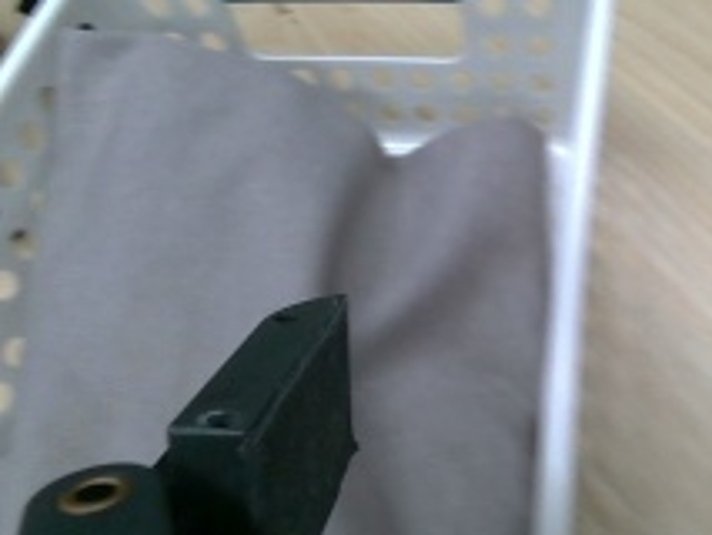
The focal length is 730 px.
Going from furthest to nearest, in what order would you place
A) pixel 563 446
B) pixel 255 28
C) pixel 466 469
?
1. pixel 255 28
2. pixel 466 469
3. pixel 563 446

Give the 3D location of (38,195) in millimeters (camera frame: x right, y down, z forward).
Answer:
(-91, -21, 236)

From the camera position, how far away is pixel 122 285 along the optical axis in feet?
0.675

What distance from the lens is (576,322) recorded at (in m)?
0.143

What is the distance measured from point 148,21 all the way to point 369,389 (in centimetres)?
15.1

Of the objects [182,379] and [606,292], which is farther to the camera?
[606,292]

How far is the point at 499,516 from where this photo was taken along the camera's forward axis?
0.173 metres

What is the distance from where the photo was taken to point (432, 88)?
254 mm

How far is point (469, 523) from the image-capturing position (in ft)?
0.569

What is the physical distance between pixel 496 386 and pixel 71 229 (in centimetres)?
12.5

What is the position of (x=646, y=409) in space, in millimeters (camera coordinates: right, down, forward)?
(86, 42, 203)

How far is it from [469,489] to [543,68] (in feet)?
0.451

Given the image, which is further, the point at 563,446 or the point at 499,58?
the point at 499,58

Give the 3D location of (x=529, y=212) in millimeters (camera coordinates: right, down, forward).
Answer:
(56, -18, 227)

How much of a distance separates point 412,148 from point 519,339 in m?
0.098

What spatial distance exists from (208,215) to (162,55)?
5.9 cm

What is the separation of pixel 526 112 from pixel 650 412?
11.2 cm

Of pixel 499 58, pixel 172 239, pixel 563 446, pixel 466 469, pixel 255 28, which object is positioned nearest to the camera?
pixel 563 446

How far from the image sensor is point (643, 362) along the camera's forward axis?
211mm

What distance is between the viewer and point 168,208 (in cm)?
21.3

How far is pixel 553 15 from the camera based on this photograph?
0.217 metres

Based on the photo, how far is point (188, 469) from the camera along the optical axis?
0.233ft
